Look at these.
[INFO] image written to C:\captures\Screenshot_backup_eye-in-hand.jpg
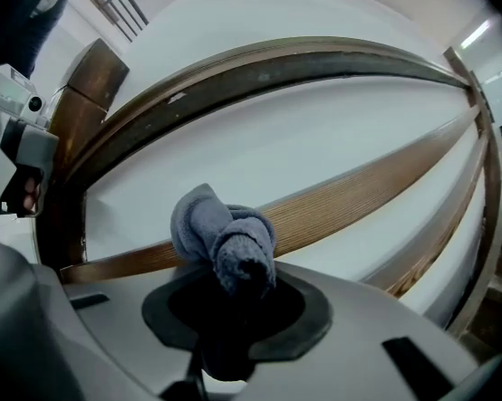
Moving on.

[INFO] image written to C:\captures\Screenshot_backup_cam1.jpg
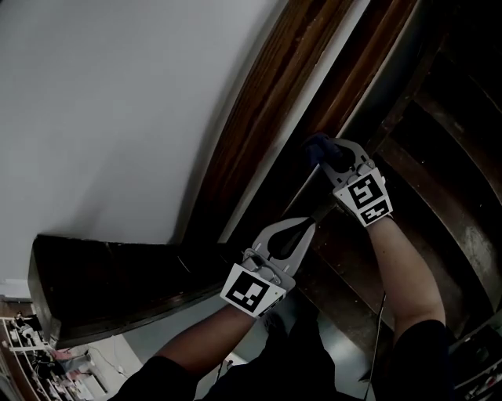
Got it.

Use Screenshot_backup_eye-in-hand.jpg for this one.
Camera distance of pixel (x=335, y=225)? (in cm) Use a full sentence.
The scene depth at pixel (x=335, y=225) is 12.4 cm.
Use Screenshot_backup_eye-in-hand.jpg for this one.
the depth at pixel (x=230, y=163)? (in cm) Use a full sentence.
The image puts pixel (x=230, y=163) at a depth of 20.3 cm.
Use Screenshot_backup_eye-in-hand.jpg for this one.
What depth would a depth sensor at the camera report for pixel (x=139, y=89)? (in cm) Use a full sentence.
The image puts pixel (x=139, y=89) at a depth of 20.5 cm.
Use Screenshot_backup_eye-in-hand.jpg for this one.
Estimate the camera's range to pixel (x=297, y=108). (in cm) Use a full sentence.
Judging by eye, pixel (x=297, y=108) is 19.6 cm from the camera.
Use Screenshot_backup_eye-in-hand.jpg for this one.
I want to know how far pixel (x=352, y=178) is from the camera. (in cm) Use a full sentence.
The distance between the lens and pixel (x=352, y=178) is 11.8 cm.
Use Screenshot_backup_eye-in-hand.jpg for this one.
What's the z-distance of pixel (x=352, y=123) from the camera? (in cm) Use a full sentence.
The depth of pixel (x=352, y=123) is 19.2 cm.
